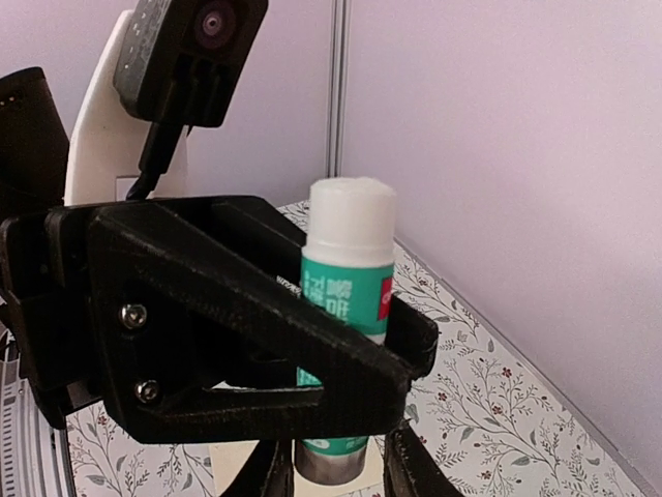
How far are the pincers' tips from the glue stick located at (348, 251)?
approximately 0.059 m
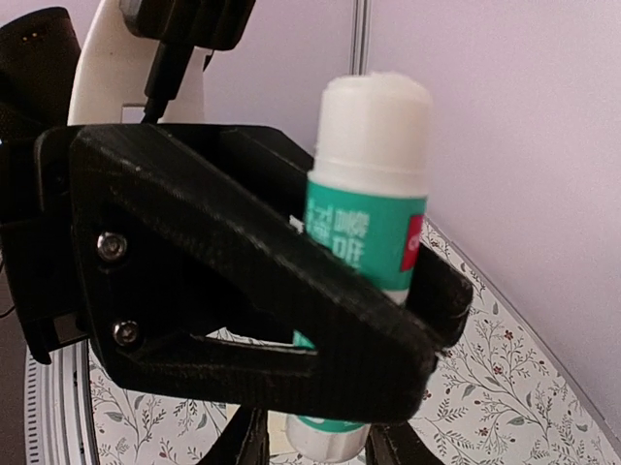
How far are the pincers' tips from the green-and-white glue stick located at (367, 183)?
approximately 0.078 m
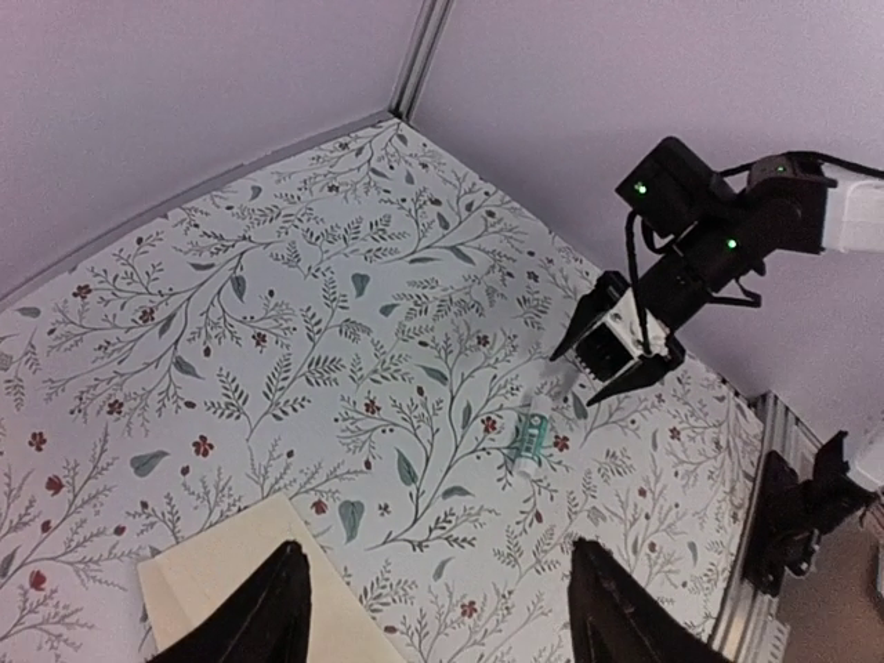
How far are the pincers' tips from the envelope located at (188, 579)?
approximately 0.269 m
